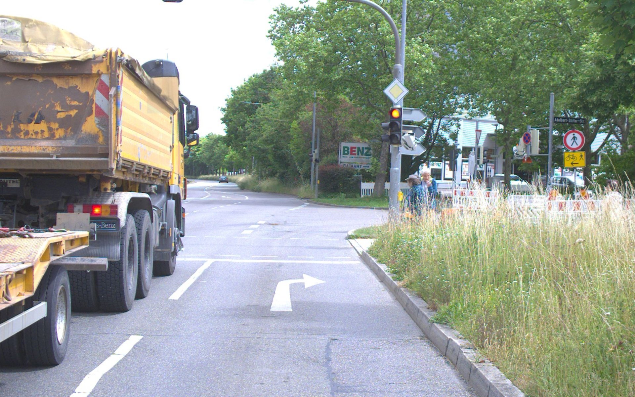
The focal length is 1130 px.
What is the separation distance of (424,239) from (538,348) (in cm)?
1079

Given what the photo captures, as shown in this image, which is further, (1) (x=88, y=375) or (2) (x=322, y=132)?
(2) (x=322, y=132)

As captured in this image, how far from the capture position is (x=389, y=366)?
921 centimetres

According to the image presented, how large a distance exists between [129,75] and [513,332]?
15.7 feet

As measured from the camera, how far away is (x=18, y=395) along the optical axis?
773 cm

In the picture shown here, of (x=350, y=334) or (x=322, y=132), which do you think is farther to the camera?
(x=322, y=132)

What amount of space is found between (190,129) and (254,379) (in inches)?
391

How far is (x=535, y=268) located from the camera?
42.1 feet

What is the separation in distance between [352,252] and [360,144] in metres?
48.5

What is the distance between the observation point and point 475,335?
9682 millimetres

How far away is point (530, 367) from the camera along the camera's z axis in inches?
311

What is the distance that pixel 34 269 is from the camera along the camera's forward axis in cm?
741

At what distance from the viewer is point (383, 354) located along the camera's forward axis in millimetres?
9860

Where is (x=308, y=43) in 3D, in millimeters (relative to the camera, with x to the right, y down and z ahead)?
(-338, -7742, 58602)

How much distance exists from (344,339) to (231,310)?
241cm

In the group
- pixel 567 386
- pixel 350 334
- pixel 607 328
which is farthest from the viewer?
pixel 350 334

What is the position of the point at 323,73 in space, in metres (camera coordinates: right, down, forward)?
(0.42, -6.31, 59.69)

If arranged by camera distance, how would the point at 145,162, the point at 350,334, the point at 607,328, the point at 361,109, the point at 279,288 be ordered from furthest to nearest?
1. the point at 361,109
2. the point at 279,288
3. the point at 145,162
4. the point at 350,334
5. the point at 607,328

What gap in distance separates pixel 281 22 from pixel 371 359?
172 feet

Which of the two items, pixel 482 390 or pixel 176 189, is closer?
pixel 482 390

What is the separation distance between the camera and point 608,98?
1274 inches

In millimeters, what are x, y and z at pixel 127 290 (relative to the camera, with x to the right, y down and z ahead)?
(-1989, 1005, 11962)

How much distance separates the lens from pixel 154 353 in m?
9.70
